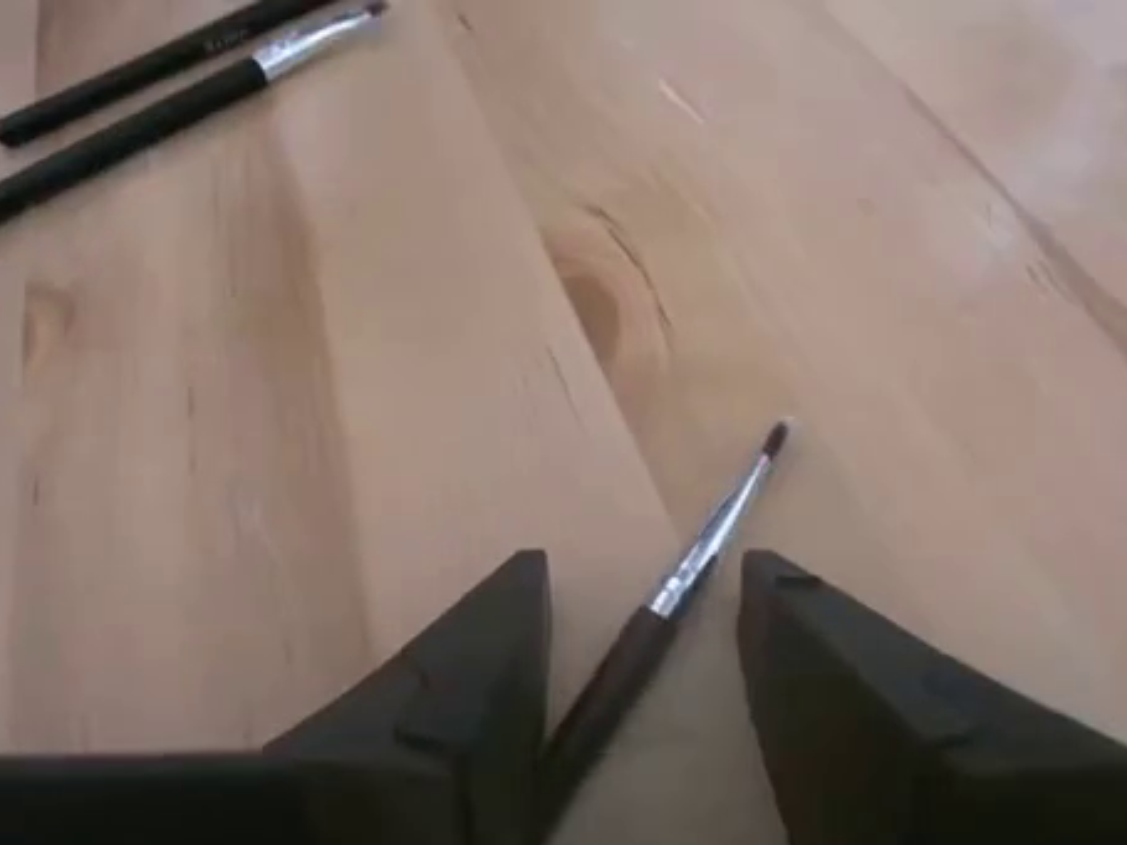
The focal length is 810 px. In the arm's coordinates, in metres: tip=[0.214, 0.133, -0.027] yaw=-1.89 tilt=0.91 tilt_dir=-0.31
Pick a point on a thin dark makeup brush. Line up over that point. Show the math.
Thin dark makeup brush: at (672, 595)
Spot straight below the gripper: (650, 587)
Error right in the picture ≈ 0.002 m
Error up in the picture ≈ -0.003 m
Picture right, in the arm's axes = (cos(yaw), sin(yaw)) = (cos(-1.89), sin(-1.89)) = (-0.314, -0.949)
Picture up, in the arm's axes = (-sin(yaw), cos(yaw)) = (0.949, -0.314)
Move = error right * picture right + error up * picture up = 0.002 * (-0.314, -0.949) + (-0.003) * (0.949, -0.314) = (-0.003, -0.001) m
Target = tip + move = (0.214, 0.133) + (-0.003, -0.001) = (0.211, 0.132) m
Length of the move = sqrt((-0.003)^2 + (-0.001)^2) = 0.003 m
Lined up to begin with (within 0.02 m)? 0.003 < 0.02, so yes
